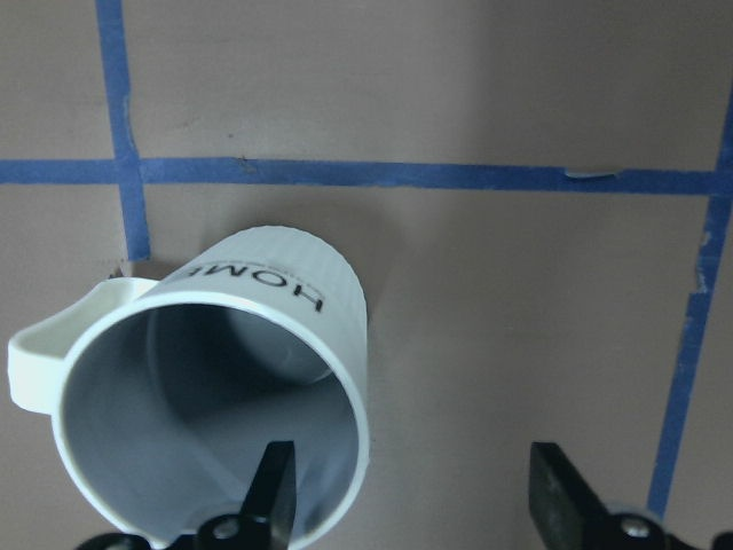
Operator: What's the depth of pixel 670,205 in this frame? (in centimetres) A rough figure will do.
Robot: 21
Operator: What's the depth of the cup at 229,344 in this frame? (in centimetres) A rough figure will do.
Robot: 23
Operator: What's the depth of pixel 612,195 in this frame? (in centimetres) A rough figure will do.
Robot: 21
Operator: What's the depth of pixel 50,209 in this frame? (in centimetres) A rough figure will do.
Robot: 22
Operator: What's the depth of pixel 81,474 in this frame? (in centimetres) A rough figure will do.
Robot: 14
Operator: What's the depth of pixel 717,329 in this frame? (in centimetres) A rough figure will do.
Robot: 23
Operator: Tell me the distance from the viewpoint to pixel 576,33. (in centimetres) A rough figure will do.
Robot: 20
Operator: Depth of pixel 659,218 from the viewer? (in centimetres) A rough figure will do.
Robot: 21
